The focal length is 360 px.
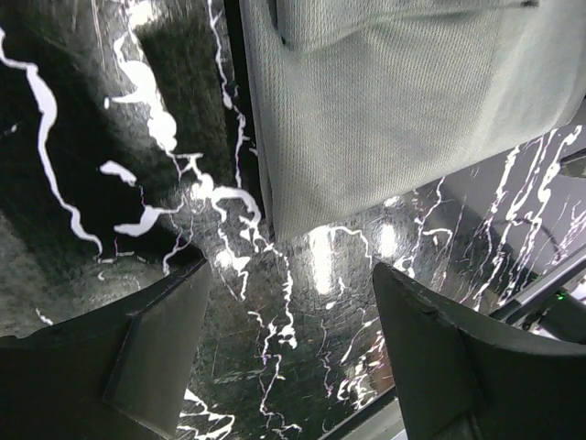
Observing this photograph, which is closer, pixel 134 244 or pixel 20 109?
pixel 20 109

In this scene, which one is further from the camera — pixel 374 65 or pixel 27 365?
pixel 374 65

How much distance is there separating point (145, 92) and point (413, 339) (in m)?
0.106

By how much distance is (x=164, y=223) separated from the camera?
13.1 cm

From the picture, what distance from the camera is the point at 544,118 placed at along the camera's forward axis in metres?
0.196

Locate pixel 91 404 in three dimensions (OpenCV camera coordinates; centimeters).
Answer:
(-3.8, 3.4, 6.6)

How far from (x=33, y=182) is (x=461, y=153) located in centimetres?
16.7

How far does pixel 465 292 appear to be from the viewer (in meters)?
0.341

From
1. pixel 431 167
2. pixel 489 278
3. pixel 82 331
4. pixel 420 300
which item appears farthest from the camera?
pixel 489 278

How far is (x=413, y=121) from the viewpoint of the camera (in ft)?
0.480

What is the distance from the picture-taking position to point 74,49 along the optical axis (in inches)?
3.56

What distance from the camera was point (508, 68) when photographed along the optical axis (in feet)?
0.502

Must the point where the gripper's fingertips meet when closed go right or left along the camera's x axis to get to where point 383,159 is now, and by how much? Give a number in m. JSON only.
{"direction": "right", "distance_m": 0.039}

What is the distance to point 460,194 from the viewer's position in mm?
235

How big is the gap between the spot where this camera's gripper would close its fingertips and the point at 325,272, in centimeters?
5.6

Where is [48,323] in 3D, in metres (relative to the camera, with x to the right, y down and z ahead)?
(-0.089, 0.036, 0.127)

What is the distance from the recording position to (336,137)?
13.5 centimetres

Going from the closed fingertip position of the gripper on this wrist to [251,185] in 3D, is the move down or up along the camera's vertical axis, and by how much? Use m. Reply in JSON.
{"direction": "up", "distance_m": 0.034}

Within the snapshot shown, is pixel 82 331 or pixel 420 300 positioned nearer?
pixel 82 331

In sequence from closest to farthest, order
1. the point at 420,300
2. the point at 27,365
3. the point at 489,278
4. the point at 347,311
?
the point at 27,365 → the point at 420,300 → the point at 347,311 → the point at 489,278

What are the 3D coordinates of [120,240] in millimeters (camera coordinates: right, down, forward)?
(-61, 6, 125)

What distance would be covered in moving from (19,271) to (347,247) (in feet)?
0.478

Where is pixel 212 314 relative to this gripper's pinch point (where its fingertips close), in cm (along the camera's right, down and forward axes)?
(-3.7, 2.5, 2.2)

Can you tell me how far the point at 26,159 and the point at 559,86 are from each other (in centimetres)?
24.3

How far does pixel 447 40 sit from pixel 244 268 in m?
0.124

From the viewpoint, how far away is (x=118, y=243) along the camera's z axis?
0.125 metres

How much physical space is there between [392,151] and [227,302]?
0.337ft
